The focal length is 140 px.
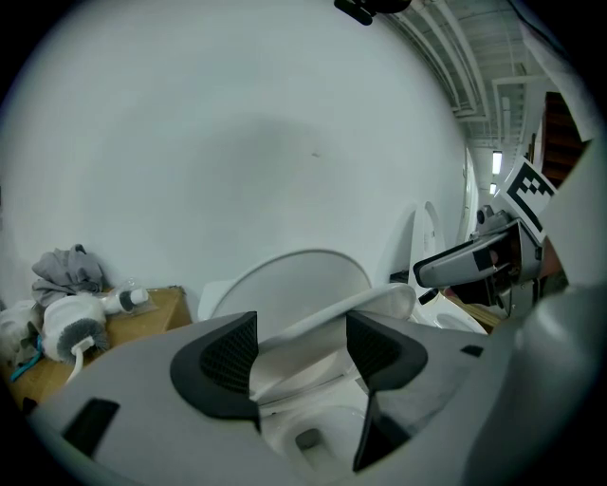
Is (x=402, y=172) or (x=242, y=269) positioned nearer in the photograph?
(x=242, y=269)

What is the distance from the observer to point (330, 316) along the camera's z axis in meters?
0.083

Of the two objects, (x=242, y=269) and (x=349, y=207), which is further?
(x=349, y=207)

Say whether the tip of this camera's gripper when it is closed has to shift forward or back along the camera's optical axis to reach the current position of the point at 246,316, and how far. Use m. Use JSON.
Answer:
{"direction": "back", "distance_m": 0.031}

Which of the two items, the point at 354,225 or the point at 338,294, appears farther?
the point at 354,225

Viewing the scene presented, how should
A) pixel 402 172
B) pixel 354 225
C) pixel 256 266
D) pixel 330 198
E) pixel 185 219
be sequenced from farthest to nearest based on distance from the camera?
pixel 402 172 > pixel 354 225 > pixel 330 198 > pixel 185 219 > pixel 256 266

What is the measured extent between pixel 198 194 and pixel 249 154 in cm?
16.4

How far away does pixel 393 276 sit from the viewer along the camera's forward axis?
769 millimetres

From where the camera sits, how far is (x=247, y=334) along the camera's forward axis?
72 millimetres

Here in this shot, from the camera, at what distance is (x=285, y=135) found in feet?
1.139

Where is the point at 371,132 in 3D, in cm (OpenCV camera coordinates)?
(27.6, -44.6, 46.4)

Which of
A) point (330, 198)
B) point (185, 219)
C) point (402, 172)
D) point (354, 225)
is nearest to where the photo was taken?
point (185, 219)

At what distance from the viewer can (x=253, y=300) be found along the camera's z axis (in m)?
0.189

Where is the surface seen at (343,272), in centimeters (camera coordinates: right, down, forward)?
(7.4, 5.5, 25.1)

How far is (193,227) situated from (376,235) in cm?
67.1

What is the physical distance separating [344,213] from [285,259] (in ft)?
1.198

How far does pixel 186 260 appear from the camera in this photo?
31.7 cm

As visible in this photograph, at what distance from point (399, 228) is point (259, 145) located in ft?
2.458

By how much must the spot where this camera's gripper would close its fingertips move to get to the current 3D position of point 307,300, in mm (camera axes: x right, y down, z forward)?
(0, 42, 116)

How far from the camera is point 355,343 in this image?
76 mm

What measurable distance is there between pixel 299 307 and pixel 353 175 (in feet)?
1.533

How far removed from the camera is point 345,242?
53.0 centimetres

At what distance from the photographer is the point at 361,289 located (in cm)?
28.0

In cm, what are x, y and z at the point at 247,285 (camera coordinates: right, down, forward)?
(-7.5, 5.8, 18.2)

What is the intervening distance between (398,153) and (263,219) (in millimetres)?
712

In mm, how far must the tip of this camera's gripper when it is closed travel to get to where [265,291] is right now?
106

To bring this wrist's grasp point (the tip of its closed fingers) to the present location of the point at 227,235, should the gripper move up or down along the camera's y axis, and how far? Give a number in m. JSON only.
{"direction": "up", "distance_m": 0.071}
